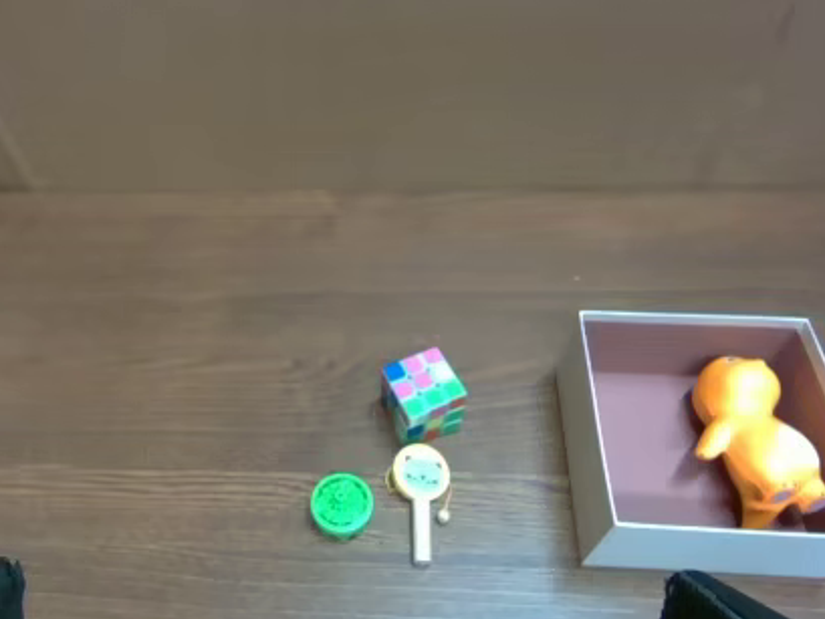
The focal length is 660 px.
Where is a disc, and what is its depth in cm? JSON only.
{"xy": [341, 507], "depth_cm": 53.9}
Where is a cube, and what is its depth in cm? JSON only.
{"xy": [426, 392], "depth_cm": 55.8}
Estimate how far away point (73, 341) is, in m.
0.67
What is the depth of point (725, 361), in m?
0.56
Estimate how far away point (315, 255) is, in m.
0.73
